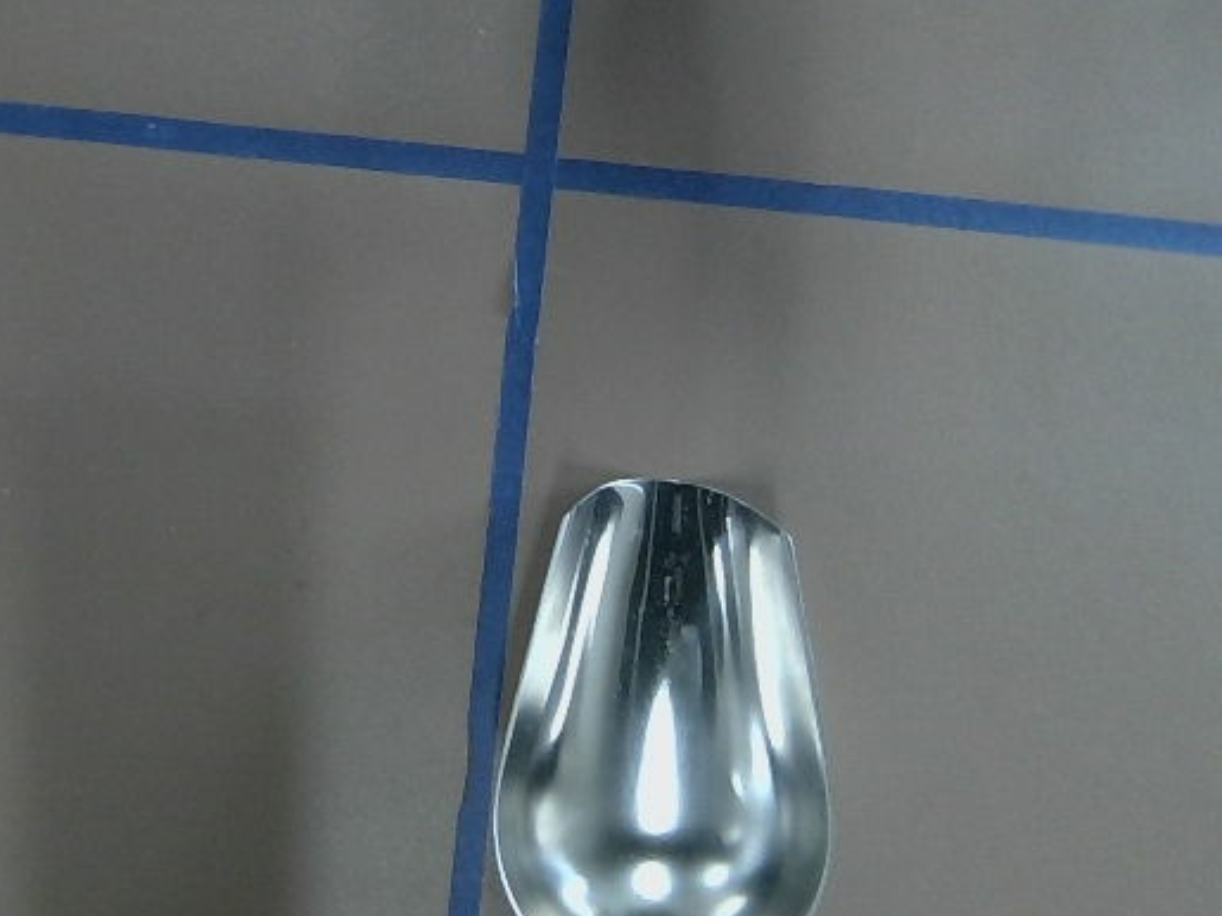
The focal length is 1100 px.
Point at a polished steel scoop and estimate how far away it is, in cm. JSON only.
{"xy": [665, 762], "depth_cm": 33.4}
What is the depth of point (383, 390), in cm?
34.8
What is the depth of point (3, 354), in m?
0.346
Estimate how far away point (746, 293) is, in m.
0.349
